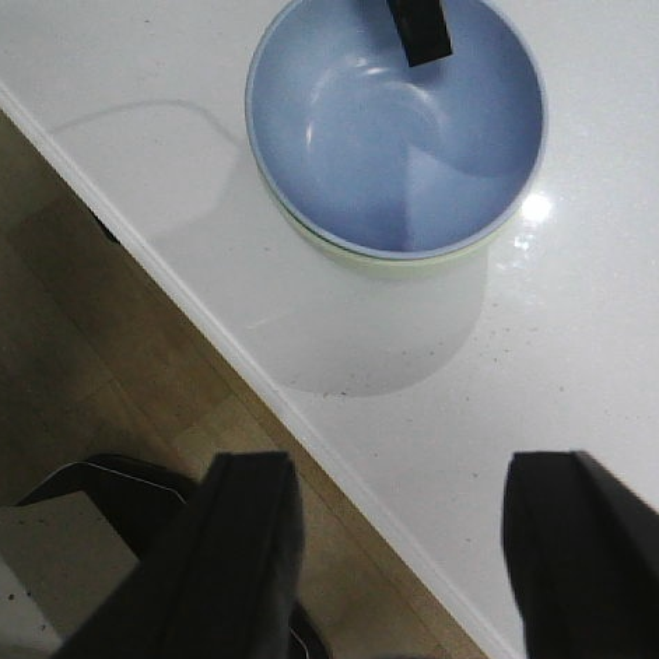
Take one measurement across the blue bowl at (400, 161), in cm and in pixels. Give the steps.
True span ≈ 13.3 cm
Edges: (248, 130), (540, 130)
Span in the image = 540 - 248 = 292 px
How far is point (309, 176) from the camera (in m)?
0.34
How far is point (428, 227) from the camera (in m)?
0.35
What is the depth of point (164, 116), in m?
0.39
